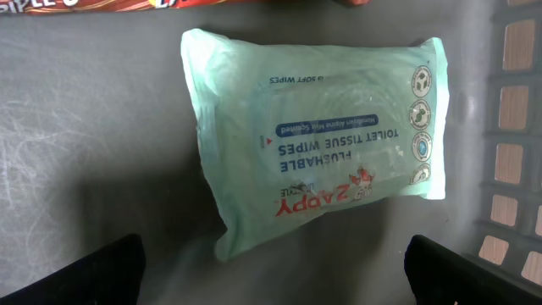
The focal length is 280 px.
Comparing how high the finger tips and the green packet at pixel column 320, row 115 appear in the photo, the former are lower.
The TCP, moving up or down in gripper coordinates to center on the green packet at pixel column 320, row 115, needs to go 38mm up.
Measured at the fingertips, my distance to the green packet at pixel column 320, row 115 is 53mm.
